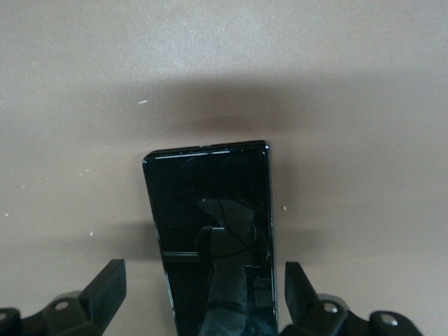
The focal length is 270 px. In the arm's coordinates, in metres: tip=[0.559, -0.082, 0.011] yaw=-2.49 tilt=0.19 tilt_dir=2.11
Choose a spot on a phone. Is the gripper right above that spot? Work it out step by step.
Phone: pixel (208, 192)
Going straight down, the gripper lands at: (208, 261)
Gap right in the image ≈ 0.002 m
Gap up in the image ≈ 0.047 m
Image right, in the arm's axes = (cos(yaw), sin(yaw)) = (cos(-2.49), sin(-2.49)) = (-0.795, -0.606)
Image up, in the arm's axes = (-sin(yaw), cos(yaw)) = (0.606, -0.795)
Move = gap right × image right + gap up × image up = 0.002 × (-0.795, -0.606) + 0.047 × (0.606, -0.795) = (0.027, -0.039) m
New position = tip + move = (0.559, -0.082) + (0.027, -0.039) = (0.586, -0.121) m
Distance to move = √(0.027² + (-0.039)²) = 0.047 m
Lined up (within 0.02 m)? 0.047 ≥ 0.02, so no
